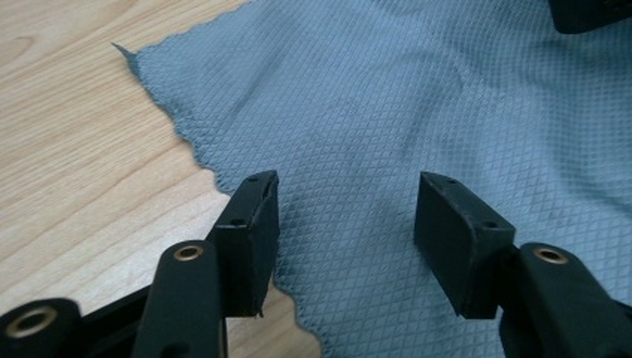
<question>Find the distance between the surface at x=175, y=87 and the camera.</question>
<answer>13.8 centimeters.</answer>
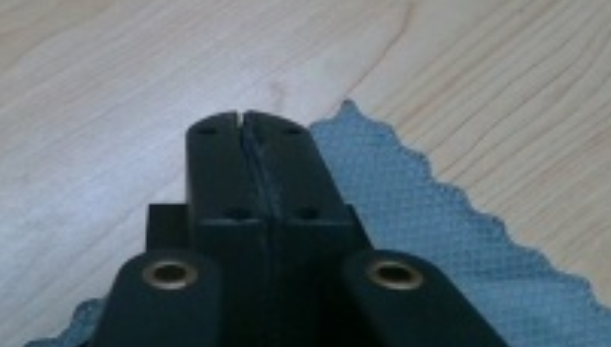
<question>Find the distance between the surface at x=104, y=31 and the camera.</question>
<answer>19.7 centimeters.</answer>
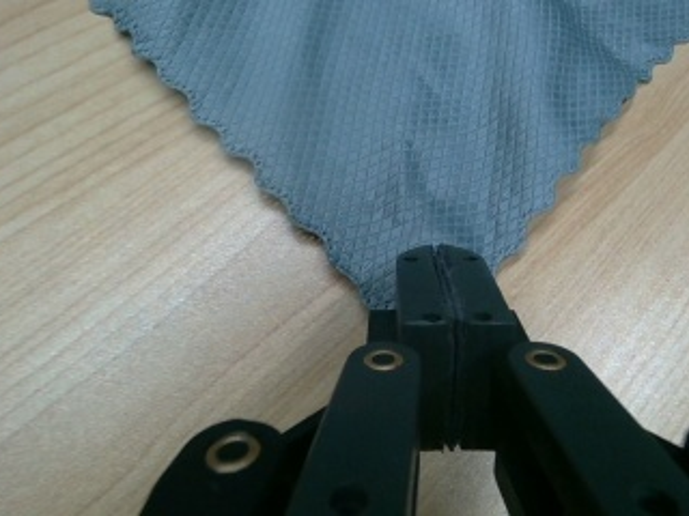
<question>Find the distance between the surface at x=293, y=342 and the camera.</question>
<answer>11.1 centimeters.</answer>
